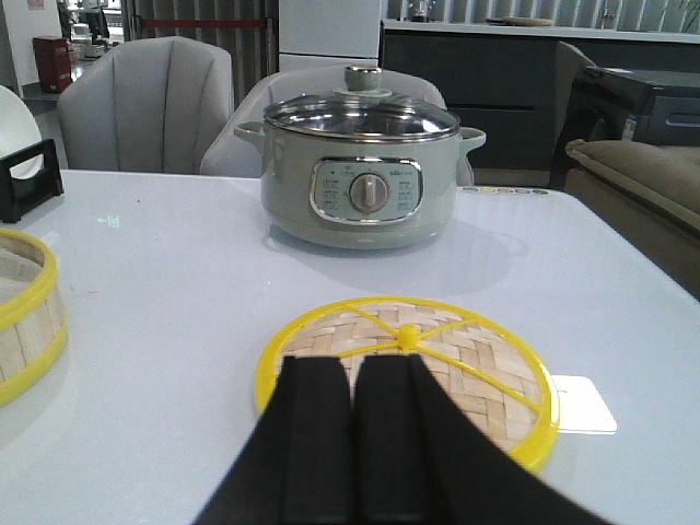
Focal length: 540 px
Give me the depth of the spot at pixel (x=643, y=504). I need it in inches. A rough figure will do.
13 inches
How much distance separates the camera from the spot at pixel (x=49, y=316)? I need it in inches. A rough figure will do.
16 inches
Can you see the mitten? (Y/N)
N
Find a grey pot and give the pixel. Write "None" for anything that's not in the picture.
(x=360, y=181)
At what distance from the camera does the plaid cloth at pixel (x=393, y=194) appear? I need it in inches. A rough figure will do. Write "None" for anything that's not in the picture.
None
